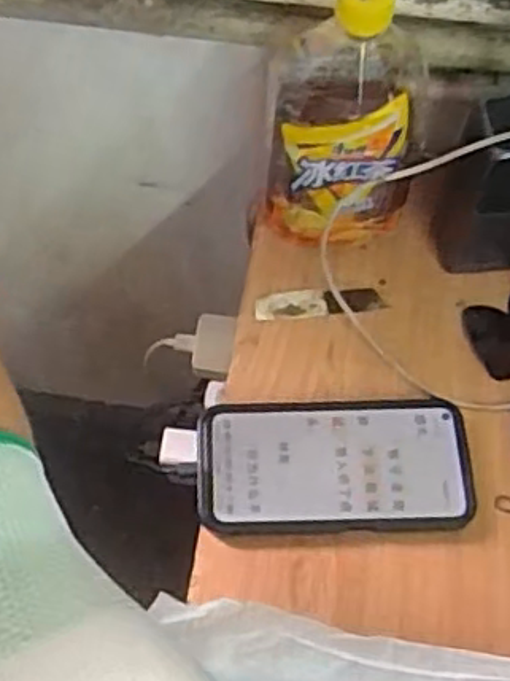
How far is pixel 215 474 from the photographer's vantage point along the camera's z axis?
21.53 inches

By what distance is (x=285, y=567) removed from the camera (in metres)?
0.543

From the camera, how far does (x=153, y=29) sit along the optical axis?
58.0 cm

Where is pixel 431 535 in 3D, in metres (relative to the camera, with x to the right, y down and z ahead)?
(0.105, 0.117, 0.547)

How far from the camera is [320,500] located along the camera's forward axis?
0.543 meters

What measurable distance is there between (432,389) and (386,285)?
0.082 m

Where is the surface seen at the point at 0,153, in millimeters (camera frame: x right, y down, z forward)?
(-226, -166, 783)

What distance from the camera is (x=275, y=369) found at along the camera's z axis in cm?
60.4

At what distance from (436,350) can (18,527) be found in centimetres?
42.3

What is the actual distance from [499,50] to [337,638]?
370 millimetres

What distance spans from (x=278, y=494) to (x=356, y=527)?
0.050m

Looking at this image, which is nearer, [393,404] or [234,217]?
[393,404]

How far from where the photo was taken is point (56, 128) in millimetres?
744

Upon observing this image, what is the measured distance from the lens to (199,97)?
0.689m

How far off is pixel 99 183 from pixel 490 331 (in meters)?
0.375

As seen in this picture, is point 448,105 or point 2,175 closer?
point 448,105

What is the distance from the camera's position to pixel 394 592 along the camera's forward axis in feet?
1.792

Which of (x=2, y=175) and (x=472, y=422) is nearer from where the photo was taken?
(x=472, y=422)

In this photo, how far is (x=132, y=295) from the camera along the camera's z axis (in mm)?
942

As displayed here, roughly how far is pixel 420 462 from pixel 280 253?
0.177 m

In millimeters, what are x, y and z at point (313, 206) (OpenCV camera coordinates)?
(38, -87, 585)

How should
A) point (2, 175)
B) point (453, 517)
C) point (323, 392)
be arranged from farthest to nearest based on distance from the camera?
point (2, 175) → point (323, 392) → point (453, 517)

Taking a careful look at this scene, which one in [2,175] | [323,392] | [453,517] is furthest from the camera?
[2,175]
